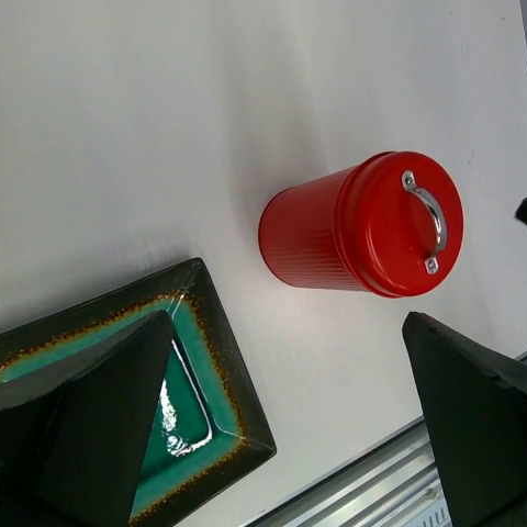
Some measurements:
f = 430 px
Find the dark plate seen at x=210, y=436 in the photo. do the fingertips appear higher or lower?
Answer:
Higher.
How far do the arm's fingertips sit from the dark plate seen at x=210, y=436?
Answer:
0.286 m.
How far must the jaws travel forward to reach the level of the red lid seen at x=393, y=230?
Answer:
0.129 m.
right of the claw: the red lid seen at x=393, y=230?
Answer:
Yes.
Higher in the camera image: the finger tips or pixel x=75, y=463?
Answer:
The finger tips.
